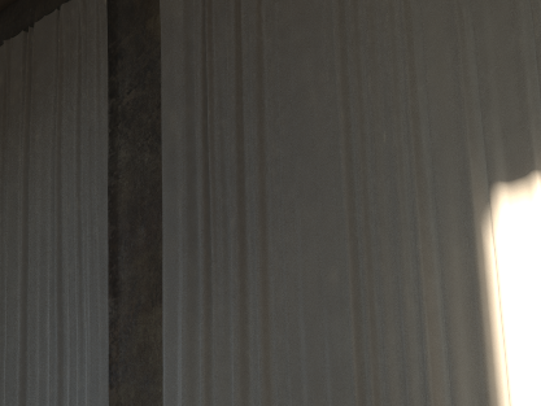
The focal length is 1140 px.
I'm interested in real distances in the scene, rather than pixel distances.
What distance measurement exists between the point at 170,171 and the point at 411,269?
360 centimetres

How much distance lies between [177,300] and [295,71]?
8.51 ft

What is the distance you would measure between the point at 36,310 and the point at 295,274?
13.9 feet

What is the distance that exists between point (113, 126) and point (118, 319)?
2322 mm

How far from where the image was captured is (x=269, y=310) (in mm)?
10632

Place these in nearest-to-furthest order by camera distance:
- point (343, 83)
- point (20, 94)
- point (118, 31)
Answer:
1. point (343, 83)
2. point (118, 31)
3. point (20, 94)

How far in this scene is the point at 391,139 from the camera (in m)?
9.95

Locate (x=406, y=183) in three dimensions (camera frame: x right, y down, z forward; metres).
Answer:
(1.17, -0.16, 9.76)

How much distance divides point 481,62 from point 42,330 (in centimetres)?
640

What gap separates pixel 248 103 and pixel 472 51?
2.75m

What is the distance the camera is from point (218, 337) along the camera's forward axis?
11021 millimetres

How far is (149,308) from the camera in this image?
12.2 meters

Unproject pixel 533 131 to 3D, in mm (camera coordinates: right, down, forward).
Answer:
(2061, -560, 8872)

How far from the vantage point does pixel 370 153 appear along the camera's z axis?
33.4ft

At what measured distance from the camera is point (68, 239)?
43.5ft

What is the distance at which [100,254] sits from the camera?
12813 millimetres

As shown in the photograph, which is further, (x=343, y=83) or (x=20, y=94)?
(x=20, y=94)

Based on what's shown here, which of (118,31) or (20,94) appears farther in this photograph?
(20,94)

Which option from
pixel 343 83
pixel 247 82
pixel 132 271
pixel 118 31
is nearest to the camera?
pixel 343 83

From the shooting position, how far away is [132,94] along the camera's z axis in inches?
524

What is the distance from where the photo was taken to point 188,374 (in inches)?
442

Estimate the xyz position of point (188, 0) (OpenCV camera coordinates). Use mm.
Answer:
(-857, -2150, 12649)

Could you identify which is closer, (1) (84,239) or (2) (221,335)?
(2) (221,335)
